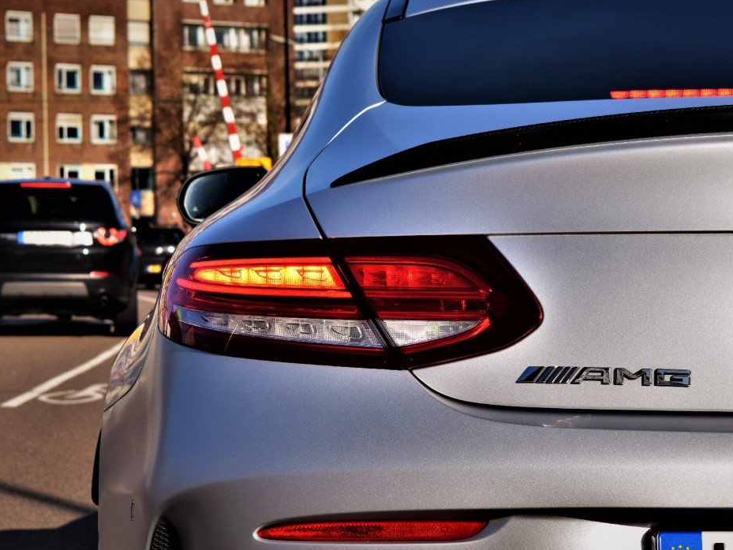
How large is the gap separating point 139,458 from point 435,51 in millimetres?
1140

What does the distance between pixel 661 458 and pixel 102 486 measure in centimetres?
95

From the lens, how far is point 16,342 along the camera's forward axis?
13393 millimetres

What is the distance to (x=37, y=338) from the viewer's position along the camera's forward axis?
45.8 ft

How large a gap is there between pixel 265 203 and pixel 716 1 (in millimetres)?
1266

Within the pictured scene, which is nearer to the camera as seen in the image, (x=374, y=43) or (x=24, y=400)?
(x=374, y=43)

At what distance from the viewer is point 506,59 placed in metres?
2.45

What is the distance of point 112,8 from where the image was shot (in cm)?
7193

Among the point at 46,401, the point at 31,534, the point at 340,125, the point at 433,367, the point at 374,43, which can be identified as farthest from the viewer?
the point at 46,401

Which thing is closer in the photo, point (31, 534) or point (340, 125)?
point (340, 125)

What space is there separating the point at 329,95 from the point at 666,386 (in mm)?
1067

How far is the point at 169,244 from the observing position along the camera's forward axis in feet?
89.4

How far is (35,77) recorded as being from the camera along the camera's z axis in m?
71.1

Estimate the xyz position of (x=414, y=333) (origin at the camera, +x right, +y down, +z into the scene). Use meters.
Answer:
(0.07, 0.08, 1.70)

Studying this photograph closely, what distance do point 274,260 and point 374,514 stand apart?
15.8 inches

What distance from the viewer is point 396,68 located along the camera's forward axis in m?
2.47

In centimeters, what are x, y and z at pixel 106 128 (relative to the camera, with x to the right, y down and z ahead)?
(-1526, -860, 7221)

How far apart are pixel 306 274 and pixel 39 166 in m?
72.0

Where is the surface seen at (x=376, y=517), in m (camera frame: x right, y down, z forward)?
(0.01, 0.32, 1.64)

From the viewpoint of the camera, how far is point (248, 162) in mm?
20226

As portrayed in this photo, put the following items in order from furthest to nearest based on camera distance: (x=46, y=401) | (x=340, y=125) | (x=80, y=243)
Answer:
(x=80, y=243)
(x=46, y=401)
(x=340, y=125)

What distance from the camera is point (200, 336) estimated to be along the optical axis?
1.81 meters
